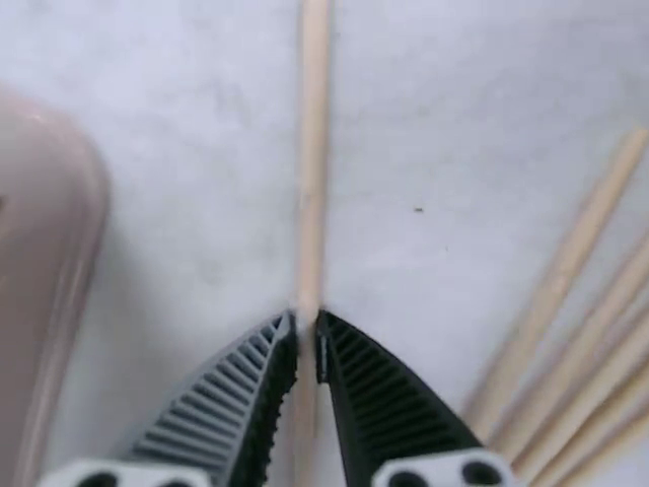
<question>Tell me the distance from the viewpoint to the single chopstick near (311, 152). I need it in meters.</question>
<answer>roughly 0.115 meters</answer>
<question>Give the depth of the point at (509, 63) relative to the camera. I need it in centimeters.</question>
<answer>roughly 10.5 centimeters</answer>
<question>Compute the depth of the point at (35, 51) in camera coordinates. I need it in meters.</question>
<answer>roughly 0.112 meters</answer>
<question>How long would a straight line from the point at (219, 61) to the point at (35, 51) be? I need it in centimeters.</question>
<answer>roughly 4.6 centimeters</answer>
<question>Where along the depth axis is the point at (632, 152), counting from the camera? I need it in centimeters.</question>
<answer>roughly 10.8 centimeters</answer>
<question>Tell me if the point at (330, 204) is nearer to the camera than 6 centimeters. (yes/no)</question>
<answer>no</answer>
